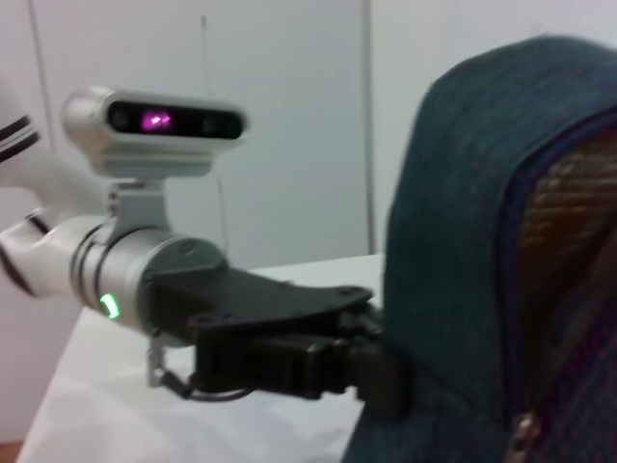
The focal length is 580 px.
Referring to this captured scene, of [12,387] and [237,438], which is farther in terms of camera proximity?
[12,387]

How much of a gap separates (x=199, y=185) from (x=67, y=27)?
406mm

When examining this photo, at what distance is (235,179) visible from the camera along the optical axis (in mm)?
1309

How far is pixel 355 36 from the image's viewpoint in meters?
1.210

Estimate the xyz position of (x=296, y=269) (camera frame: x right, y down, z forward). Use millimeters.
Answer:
(-23, 45, 736)

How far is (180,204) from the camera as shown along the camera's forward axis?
53.28 inches

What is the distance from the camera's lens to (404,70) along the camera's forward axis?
3.463 feet

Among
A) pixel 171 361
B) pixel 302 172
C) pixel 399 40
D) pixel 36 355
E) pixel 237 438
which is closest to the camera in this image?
pixel 237 438

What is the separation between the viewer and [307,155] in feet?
4.219

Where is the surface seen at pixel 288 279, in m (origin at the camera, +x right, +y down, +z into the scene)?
(-0.032, 0.055, 0.702)

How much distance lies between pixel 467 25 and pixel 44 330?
1.410 meters

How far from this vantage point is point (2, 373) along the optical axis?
1713 millimetres

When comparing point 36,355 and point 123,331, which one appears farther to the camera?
point 36,355

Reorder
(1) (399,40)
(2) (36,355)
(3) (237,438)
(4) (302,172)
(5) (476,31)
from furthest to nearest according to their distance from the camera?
(2) (36,355), (4) (302,172), (1) (399,40), (5) (476,31), (3) (237,438)

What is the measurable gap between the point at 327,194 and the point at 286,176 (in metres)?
0.102

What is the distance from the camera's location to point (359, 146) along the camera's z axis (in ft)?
4.215

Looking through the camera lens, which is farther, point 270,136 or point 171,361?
point 270,136

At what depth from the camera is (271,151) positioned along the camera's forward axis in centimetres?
128.1

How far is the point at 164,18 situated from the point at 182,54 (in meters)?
0.075

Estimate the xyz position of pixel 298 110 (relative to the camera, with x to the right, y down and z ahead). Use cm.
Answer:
(-3.5, -26.5, 125.1)

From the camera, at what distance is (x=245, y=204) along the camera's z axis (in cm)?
134.3

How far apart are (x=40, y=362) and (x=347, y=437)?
157.7cm

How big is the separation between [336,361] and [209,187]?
1.153m
